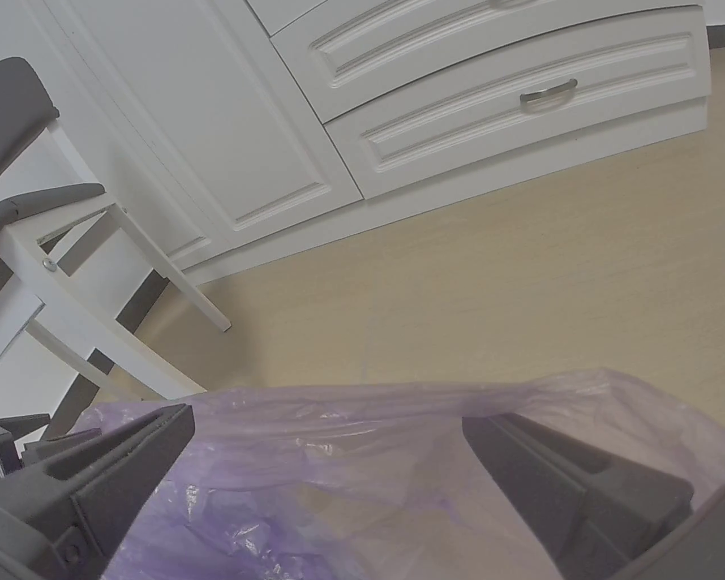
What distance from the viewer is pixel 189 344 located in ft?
2.278

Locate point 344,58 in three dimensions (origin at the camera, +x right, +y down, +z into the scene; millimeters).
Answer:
(-19, -378, 394)

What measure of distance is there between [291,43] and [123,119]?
45.9 centimetres

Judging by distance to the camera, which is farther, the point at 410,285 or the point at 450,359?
the point at 410,285

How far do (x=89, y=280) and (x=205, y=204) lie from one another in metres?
0.657

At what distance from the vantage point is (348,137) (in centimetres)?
50.7

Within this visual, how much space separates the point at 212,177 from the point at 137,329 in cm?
75.9

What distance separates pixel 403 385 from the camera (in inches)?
15.20

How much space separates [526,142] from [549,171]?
0.091 metres

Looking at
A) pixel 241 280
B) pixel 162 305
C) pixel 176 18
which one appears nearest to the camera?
pixel 176 18

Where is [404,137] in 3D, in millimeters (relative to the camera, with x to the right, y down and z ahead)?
(84, -277, 496)

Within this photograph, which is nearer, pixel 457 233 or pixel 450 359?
pixel 450 359

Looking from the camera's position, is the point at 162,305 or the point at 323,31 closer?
the point at 323,31

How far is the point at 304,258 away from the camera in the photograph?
2.393 feet

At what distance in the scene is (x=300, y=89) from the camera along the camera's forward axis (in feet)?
1.443

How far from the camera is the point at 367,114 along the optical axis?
469mm

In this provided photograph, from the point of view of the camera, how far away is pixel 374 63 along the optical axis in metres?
0.397

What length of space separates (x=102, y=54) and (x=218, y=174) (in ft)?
1.319

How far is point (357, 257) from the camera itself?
63.2 centimetres

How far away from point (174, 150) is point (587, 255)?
2.708 ft

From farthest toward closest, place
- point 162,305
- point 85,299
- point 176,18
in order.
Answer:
point 162,305
point 176,18
point 85,299

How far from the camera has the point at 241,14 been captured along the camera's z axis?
337mm

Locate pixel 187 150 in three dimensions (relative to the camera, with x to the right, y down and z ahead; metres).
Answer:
(-0.390, -0.313, 0.540)
